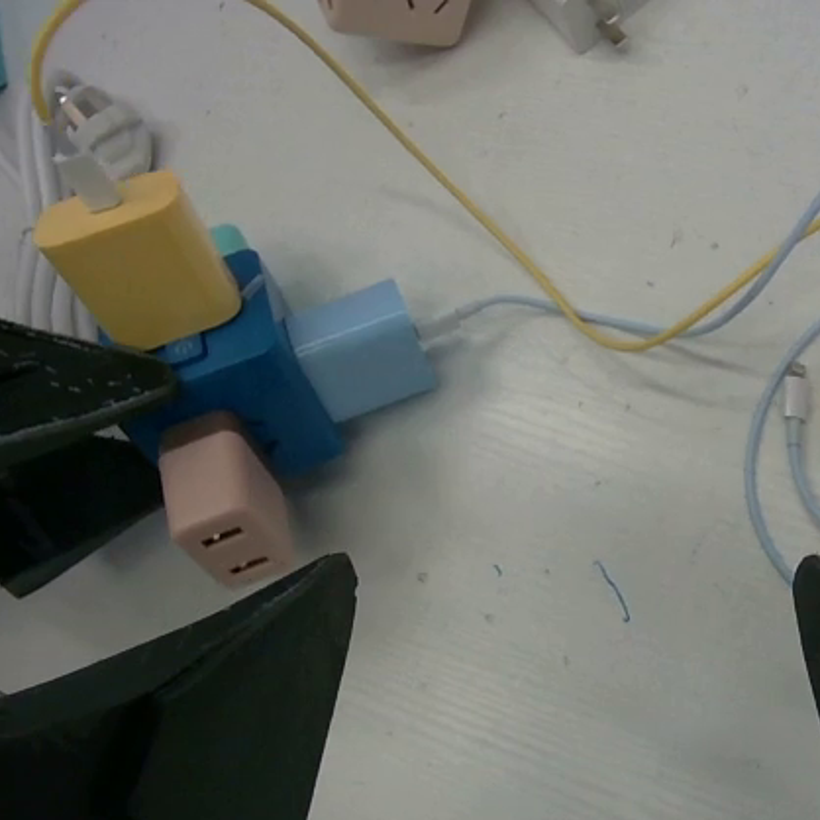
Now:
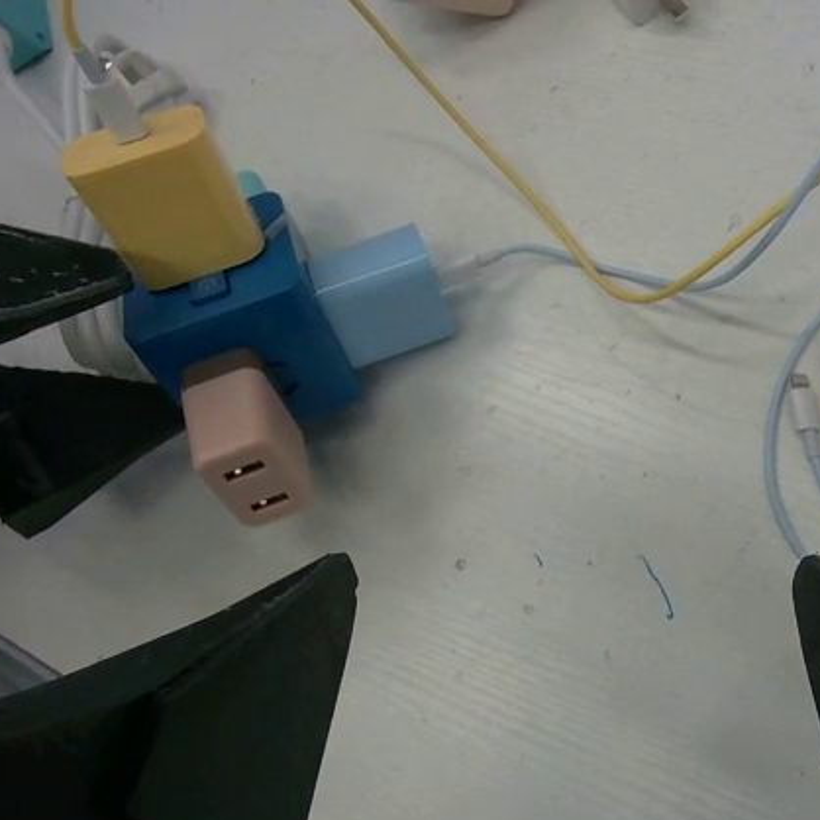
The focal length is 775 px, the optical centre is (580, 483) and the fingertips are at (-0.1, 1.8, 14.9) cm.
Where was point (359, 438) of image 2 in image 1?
[340, 491]
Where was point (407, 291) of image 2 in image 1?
[387, 346]
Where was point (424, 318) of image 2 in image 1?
[405, 373]
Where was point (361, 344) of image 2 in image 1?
[341, 400]
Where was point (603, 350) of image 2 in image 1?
[586, 396]
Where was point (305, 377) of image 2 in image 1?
[284, 435]
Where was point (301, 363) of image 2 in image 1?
[280, 422]
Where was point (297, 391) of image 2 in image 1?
[276, 449]
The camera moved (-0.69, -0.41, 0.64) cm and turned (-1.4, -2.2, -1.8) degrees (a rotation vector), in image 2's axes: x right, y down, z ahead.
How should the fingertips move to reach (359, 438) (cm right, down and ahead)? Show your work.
In image 1: (340, 491)
Lens distortion: too large to triangulate
Depth ≈ 31.2 cm
Right of the camera = (x − centre x) × depth / focal length = (359 − 580) × 31.2 / 775 = -8.9 cm
Down from the camera = (y − centre y) × depth / focal length = (438 − 483) × 31.2 / 775 = -1.8 cm
From the fingertips = (right, down, depth) − fingertips = (-8.9, -1.8, 31.2) − (-0.1, 1.8, 14.9) = (-8.8, -3.6, 16.3) cm
Between the fingers? no
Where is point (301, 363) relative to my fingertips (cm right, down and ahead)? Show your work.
In image 1: (280, 422)
Lens distortion: too large to triangulate
Depth ≈ 26.8 cm
Right of the camera = (x − centre x) × depth / focal length = (301 − 580) × 26.8 / 775 = -9.6 cm
Down from the camera = (y − centre y) × depth / focal length = (363 − 483) × 26.8 / 775 = -4.1 cm
From the fingertips = (right, down, depth) − fingertips = (-9.6, -4.1, 26.8) − (-0.1, 1.8, 14.9) = (-9.5, -5.9, 11.9) cm
Between the fingers? no
